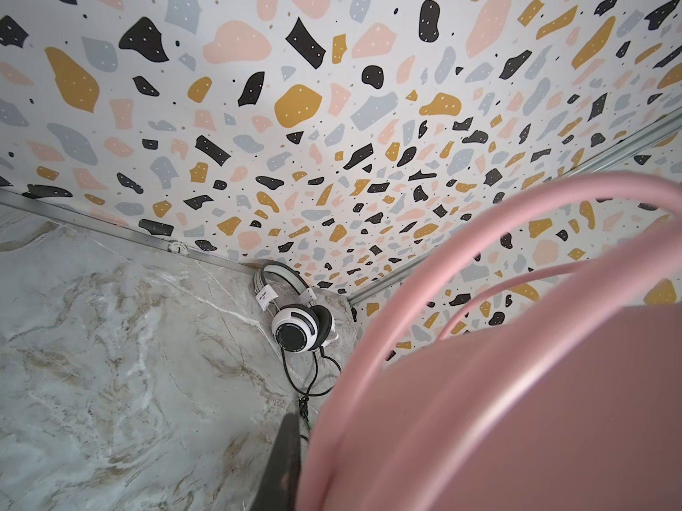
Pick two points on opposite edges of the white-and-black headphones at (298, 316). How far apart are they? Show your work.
True size ≈ 22.6 cm
Edges: (274, 261), (313, 349)
Size in pixels = √((313 − 274)² + (349 − 261)²) = 96 px
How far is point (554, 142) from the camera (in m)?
0.597
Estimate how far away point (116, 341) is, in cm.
39.8
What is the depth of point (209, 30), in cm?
30.5
